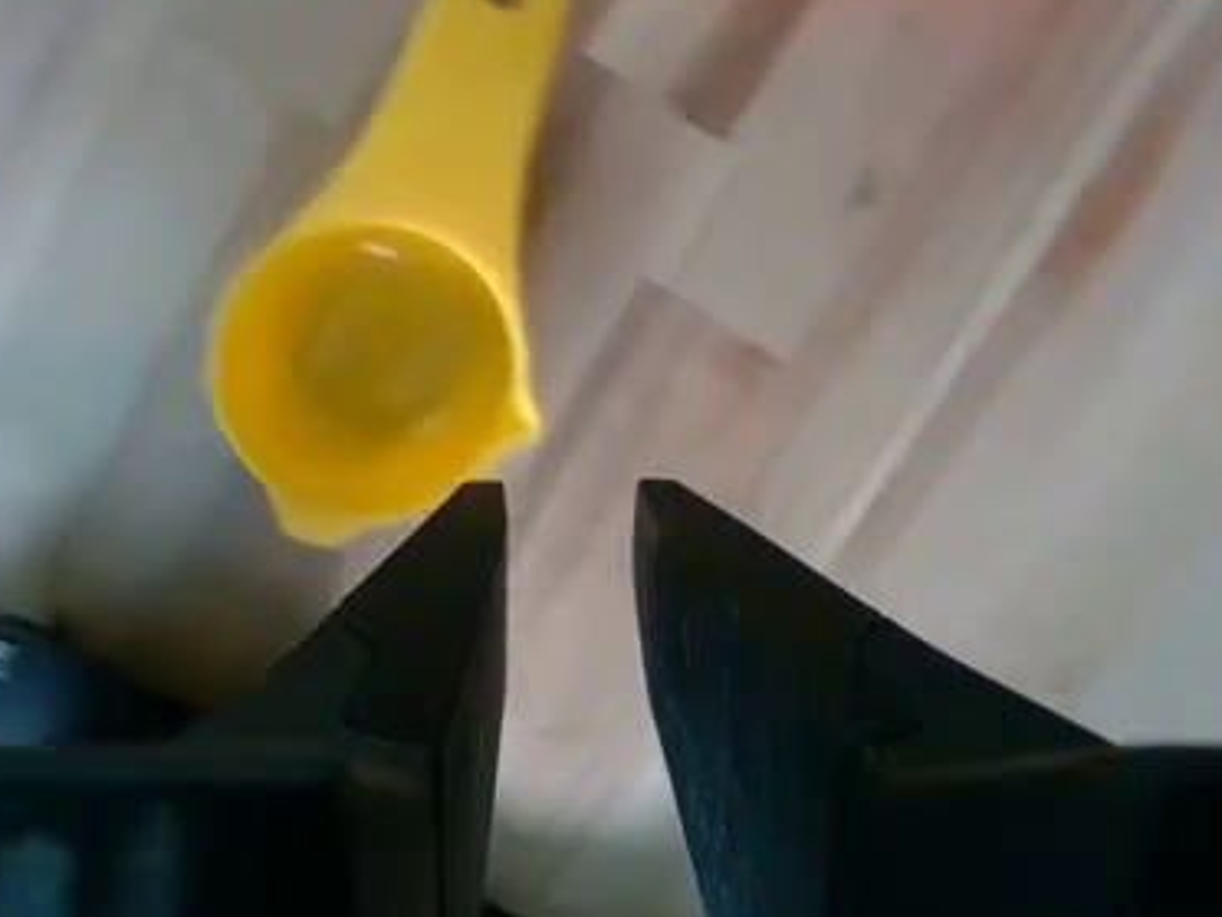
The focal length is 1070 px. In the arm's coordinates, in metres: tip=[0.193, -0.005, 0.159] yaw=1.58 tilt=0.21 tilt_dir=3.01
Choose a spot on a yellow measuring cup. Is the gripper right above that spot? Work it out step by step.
Yellow measuring cup: at (369, 386)
Where the gripper would land: (512, 348)
Gap right in the image ~ -0.036 m
Gap up in the image ~ -0.015 m
Image right, in the arm's axes = (cos(yaw), sin(yaw)) = (cos(1.58), sin(1.58)) = (-0.009, 1.000)
Image up, in the arm's axes = (-sin(yaw), cos(yaw)) = (-1.000, -0.009)
Move = gap right * image right + gap up * image up = -0.036 * (-0.009, 1.000) + (-0.015) * (-1.000, -0.009) = (0.015, -0.036) m
Goal = tip + move = (0.193, -0.005) + (0.015, -0.036) = (0.208, -0.041) m
Length of the move = sqrt(0.015**2 + (-0.036)**2) = 0.039 m
Lined up (within 0.02 m)? 0.039 >= 0.02, so no
